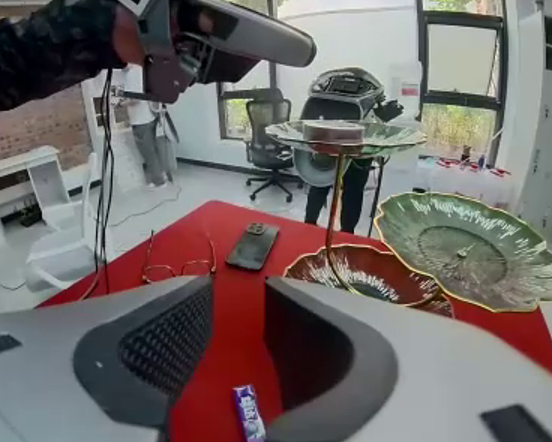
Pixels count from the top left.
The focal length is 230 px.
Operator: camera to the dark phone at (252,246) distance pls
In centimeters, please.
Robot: 48.8 cm
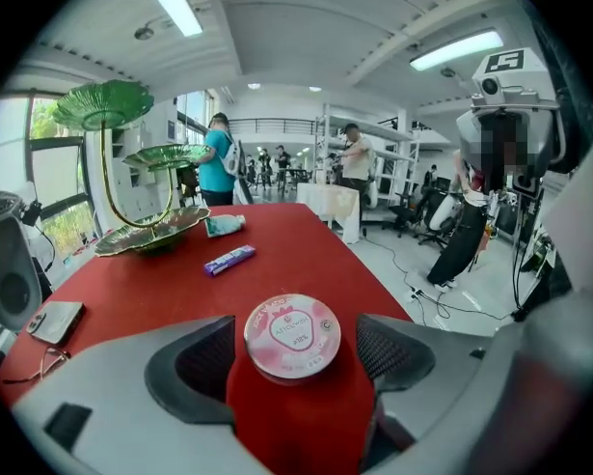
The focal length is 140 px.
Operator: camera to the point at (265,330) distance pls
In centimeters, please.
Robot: 9.1 cm
